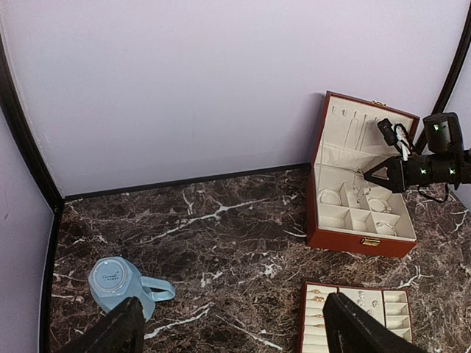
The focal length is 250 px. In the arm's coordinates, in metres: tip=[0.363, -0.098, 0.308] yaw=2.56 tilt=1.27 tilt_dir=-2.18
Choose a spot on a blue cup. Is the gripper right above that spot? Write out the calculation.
Blue cup: pixel (118, 283)
Spot straight below the gripper: below the image
Error right in the image ~ -0.129 m
Error up in the image ~ 0.085 m
Image right, in the arm's axes = (cos(yaw), sin(yaw)) = (cos(2.56), sin(2.56)) = (-0.836, 0.549)
Image up, in the arm's axes = (-sin(yaw), cos(yaw)) = (-0.549, -0.836)
Move = error right * image right + error up * image up = -0.129 * (-0.836, 0.549) + 0.085 * (-0.549, -0.836) = (0.061, -0.142) m
Goal = tip + move = (0.363, -0.098) + (0.061, -0.142) = (0.424, -0.240) m
Distance to move = sqrt(0.061**2 + (-0.142)**2) = 0.155 m
Lined up (within 0.02 m)? 0.155 >= 0.02, so no
